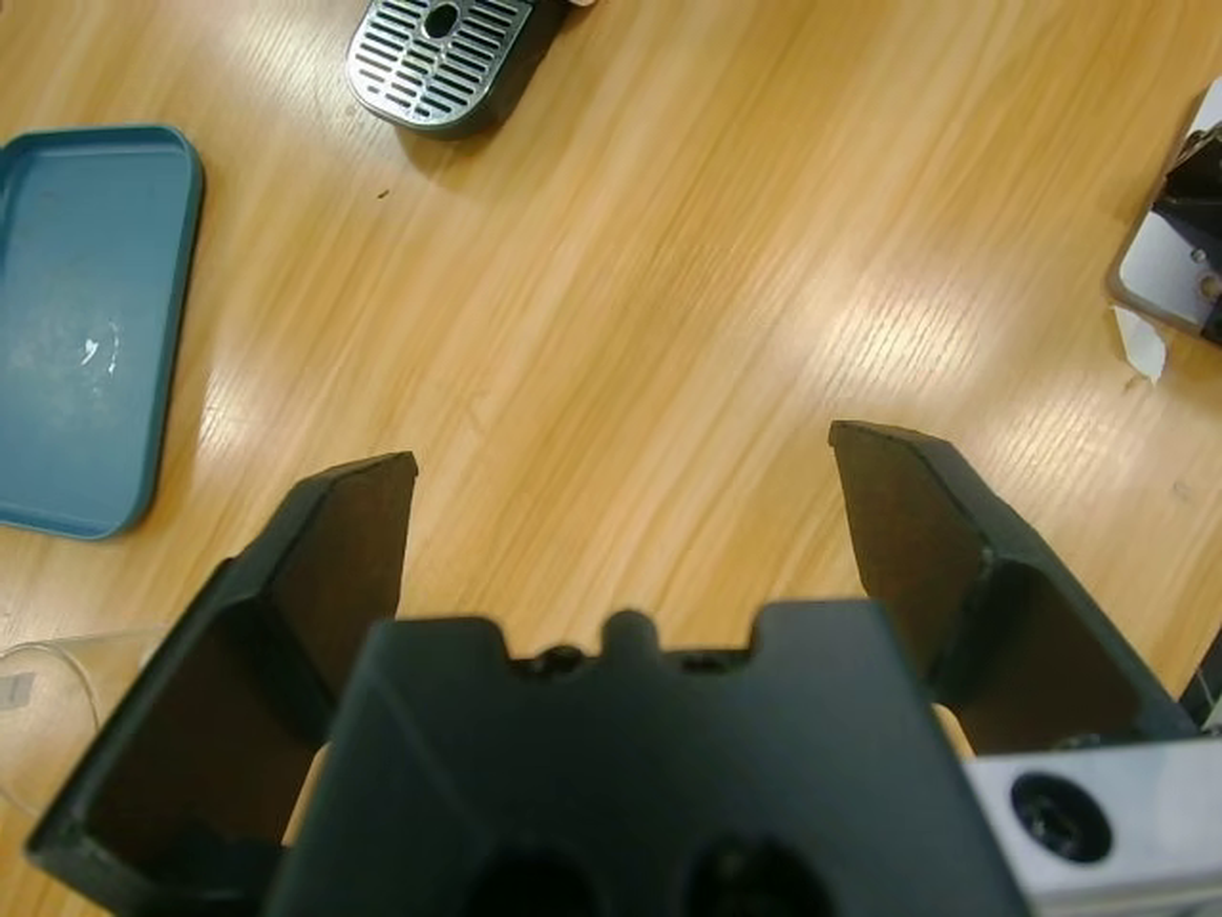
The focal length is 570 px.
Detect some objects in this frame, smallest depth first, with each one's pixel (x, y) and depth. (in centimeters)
white metal plate: [1161, 803]; 4.5 cm
white metal plate: [1163, 272]; 23.0 cm
white paper scrap: [1146, 350]; 23.6 cm
blue plastic tray: [98, 226]; 32.9 cm

